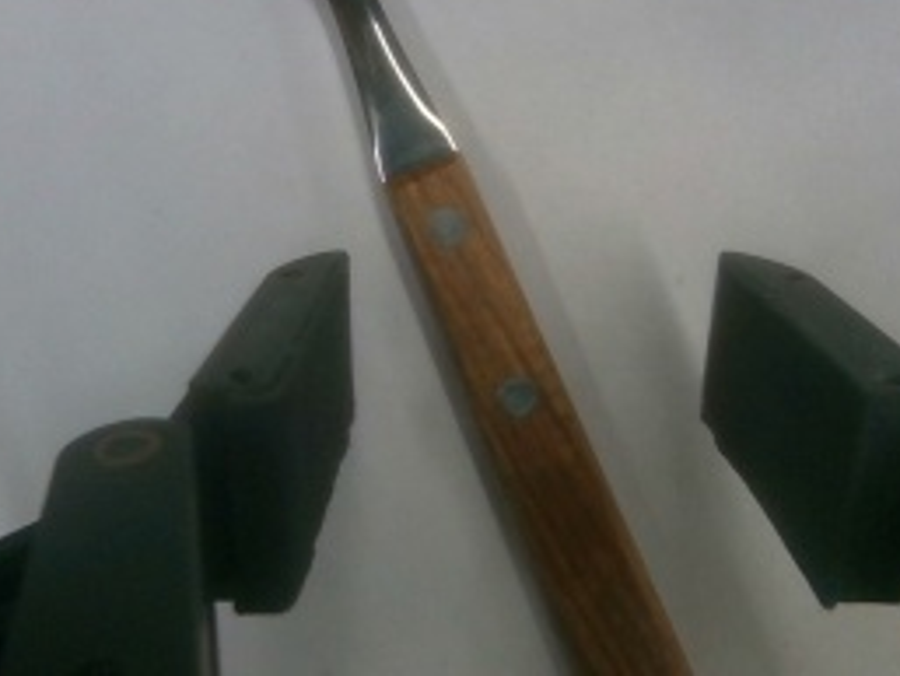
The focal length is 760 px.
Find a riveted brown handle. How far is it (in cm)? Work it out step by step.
Pixel: (583, 551)
Endpoints: (491, 447), (571, 411)
Size in the image = sqrt((571 - 491)**2 + (447 - 411)**2) = 88 px
Physical size ~ 1.3 cm
Depth = focal length * physical size / size in the image = 760 * 1.3 / 88 = 11.2 cm
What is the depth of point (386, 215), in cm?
12.6
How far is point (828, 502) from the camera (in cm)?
7.1
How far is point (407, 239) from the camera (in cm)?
11.6
